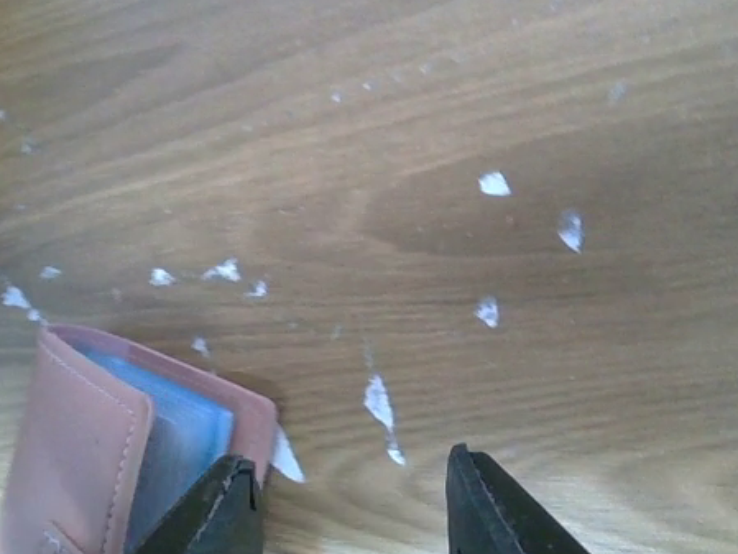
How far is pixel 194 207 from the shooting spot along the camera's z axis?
0.194 metres

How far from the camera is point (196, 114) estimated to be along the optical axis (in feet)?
0.647

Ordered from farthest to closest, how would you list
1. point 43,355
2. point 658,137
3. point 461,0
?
1. point 43,355
2. point 461,0
3. point 658,137

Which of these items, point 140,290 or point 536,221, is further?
point 140,290

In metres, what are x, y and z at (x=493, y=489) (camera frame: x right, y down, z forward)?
(0.015, 0.026, 0.080)

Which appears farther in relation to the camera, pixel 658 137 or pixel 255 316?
pixel 255 316

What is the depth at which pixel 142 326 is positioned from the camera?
0.199 metres

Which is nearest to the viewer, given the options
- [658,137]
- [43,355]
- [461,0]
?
[658,137]

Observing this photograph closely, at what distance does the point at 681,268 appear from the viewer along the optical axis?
14.0 centimetres

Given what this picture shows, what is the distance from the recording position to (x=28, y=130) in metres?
0.228

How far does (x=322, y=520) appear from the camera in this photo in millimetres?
170

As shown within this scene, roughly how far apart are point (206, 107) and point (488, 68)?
0.087 m

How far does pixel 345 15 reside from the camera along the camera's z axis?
17.8 centimetres

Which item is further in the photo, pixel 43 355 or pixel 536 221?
pixel 43 355

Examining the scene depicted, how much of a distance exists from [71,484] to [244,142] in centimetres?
10.5

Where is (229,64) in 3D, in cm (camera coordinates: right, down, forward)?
(-4.3, -6.5, 19.4)

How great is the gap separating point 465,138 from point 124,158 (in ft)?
0.375

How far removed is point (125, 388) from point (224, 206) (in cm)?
6.2

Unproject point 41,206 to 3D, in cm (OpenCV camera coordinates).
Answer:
(-11.5, -2.5, 22.2)

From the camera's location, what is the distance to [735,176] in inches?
5.41

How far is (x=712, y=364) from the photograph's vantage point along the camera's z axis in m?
0.137

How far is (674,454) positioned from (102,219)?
17.8cm

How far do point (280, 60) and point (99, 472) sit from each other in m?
0.122
